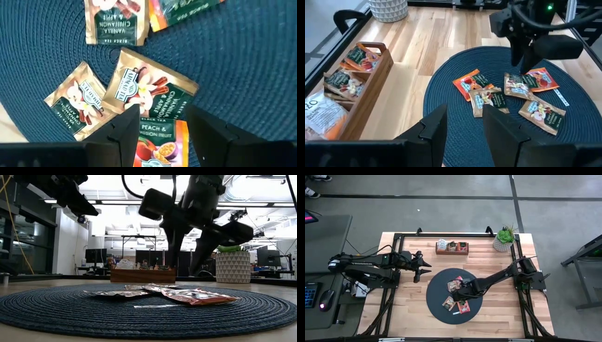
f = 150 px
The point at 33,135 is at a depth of eight inches.
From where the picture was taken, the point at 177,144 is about six inches away.
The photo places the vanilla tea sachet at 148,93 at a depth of six inches.
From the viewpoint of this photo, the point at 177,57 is five inches away.
